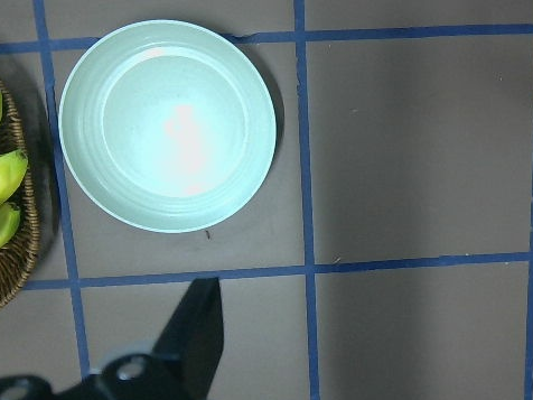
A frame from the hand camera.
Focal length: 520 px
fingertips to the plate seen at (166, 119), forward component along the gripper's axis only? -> about 34.3 centimeters
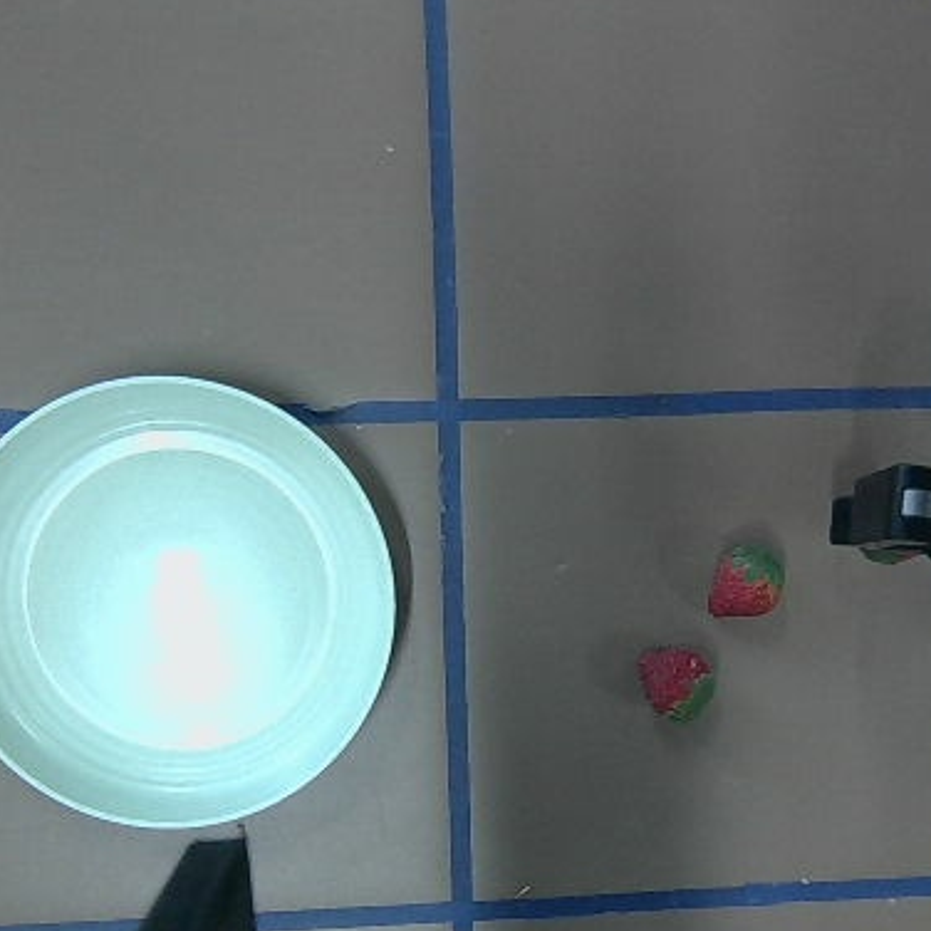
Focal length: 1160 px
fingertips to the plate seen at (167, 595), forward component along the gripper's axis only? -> about 35.3 centimeters
